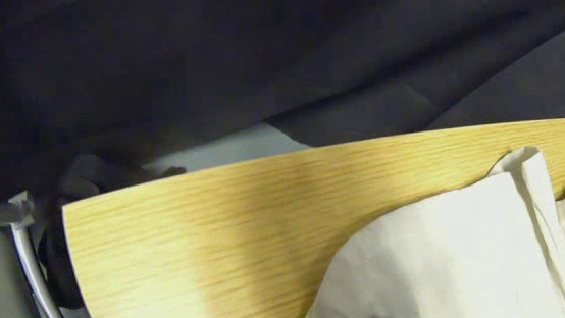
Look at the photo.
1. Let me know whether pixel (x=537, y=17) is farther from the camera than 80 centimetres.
no
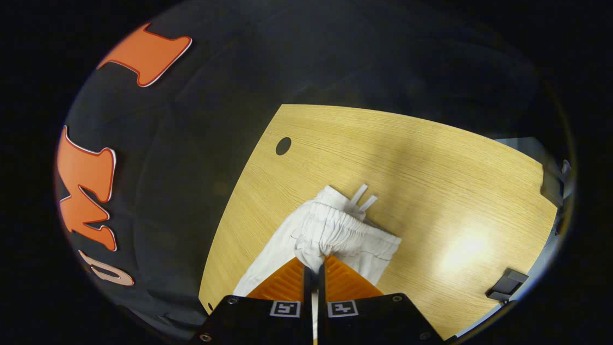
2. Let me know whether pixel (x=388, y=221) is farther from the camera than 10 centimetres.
yes
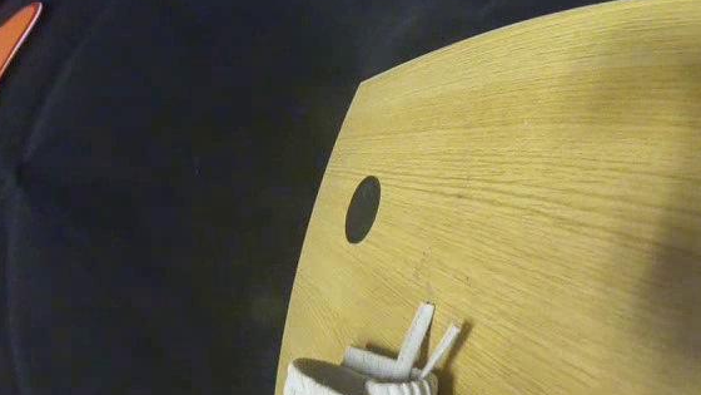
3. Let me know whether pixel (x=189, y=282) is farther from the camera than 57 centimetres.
no
